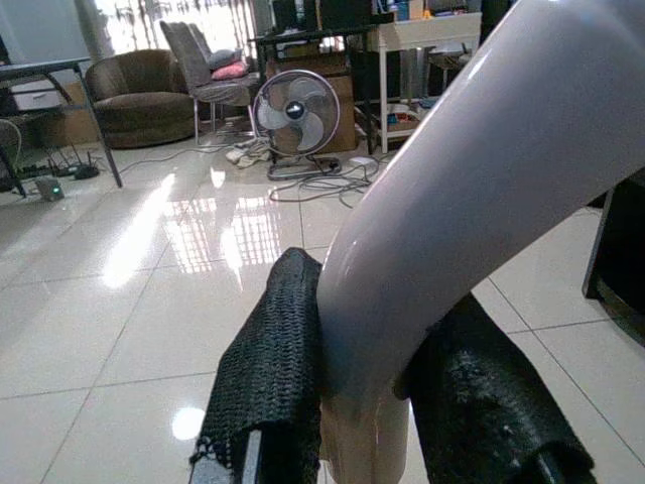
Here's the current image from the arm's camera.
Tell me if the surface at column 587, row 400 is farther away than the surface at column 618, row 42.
yes
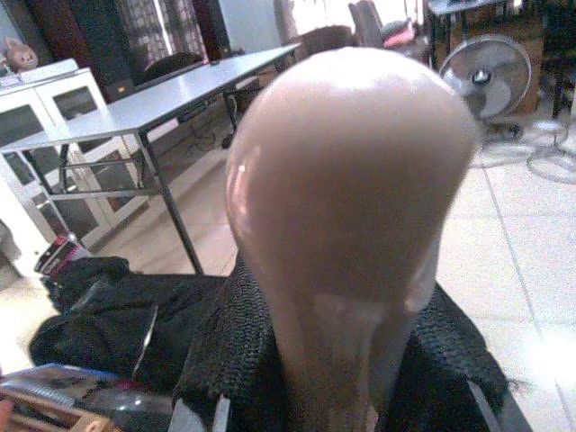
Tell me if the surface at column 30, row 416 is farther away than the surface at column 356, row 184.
yes
